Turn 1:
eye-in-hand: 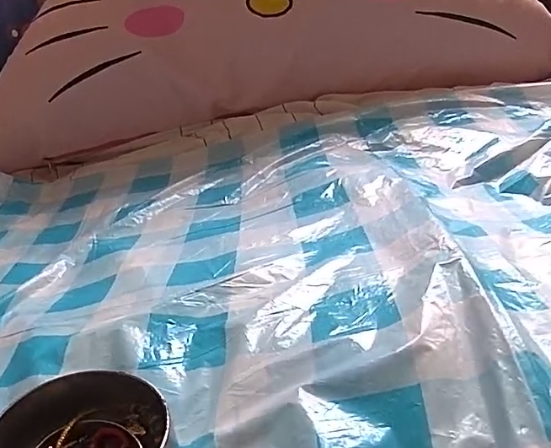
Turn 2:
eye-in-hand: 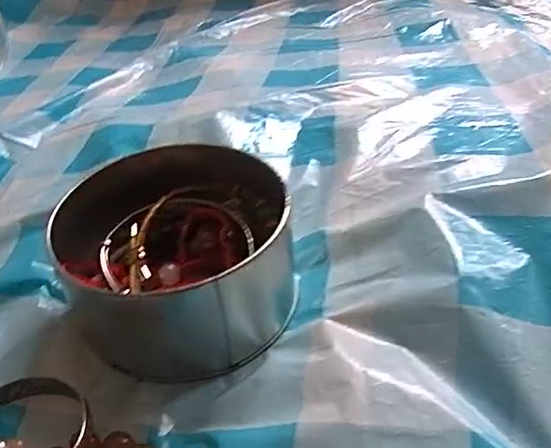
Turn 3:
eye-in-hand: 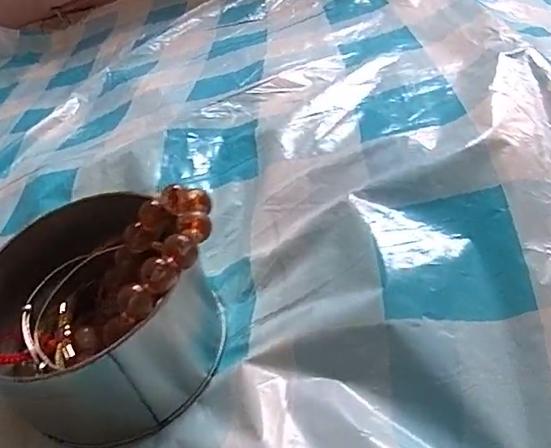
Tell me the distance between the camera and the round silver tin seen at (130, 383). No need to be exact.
About 160 mm
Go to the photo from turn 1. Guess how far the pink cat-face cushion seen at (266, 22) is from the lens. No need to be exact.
About 822 mm
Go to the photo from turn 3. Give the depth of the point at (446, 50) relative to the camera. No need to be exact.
About 302 mm
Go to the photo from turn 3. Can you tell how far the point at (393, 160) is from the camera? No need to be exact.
About 227 mm
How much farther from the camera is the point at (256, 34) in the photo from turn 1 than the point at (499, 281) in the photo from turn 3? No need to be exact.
659 mm
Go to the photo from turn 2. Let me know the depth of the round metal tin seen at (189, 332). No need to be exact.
About 175 mm
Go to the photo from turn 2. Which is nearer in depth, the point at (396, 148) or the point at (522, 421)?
The point at (522, 421)
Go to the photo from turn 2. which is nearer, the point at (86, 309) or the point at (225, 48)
The point at (86, 309)
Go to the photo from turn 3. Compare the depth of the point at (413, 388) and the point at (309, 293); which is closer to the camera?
The point at (413, 388)
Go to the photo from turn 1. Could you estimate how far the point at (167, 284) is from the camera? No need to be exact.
About 410 mm
